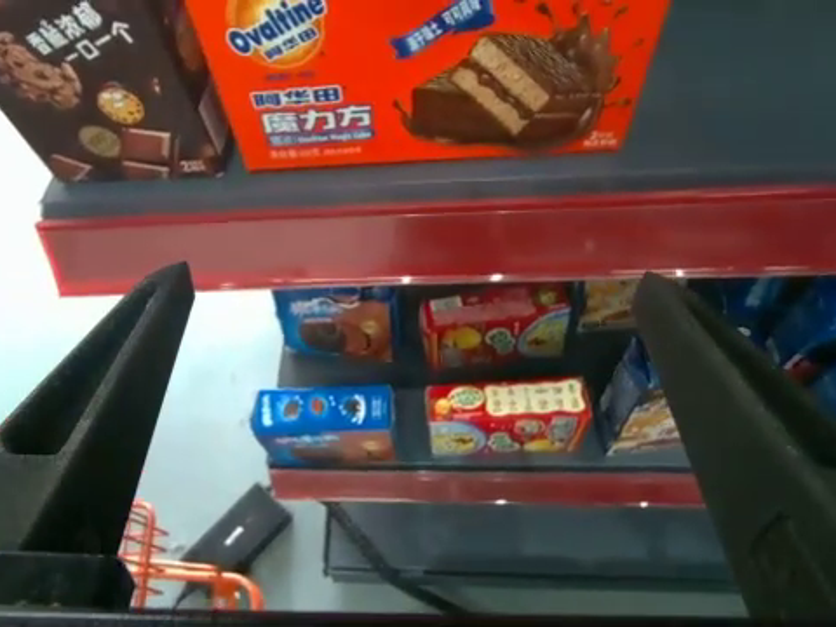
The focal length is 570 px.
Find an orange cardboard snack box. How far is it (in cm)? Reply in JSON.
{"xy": [411, 79], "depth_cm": 23.4}
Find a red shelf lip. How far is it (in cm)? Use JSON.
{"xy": [795, 229], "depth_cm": 24.5}
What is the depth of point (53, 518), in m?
0.07
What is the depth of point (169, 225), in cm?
27.5
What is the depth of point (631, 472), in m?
0.57
